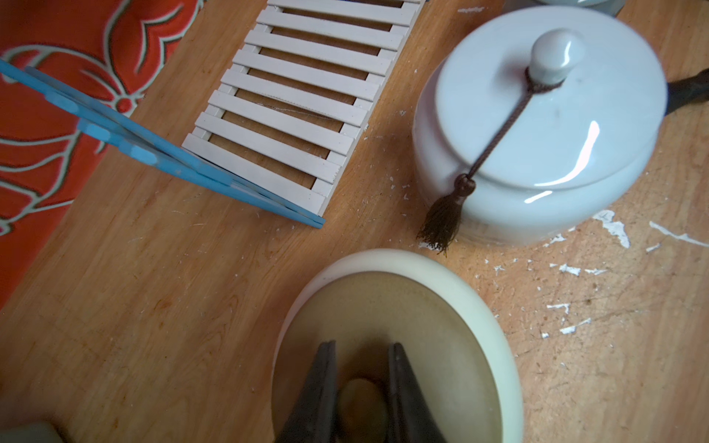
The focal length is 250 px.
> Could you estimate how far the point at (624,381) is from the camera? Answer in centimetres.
17.2 centimetres.
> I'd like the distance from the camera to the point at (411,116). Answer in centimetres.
26.2 centimetres.
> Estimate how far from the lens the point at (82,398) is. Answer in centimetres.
27.2 centimetres.
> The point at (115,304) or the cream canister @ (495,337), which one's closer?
The cream canister @ (495,337).
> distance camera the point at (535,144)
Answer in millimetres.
114 millimetres.
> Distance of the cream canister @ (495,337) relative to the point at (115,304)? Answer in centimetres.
39.9 centimetres.
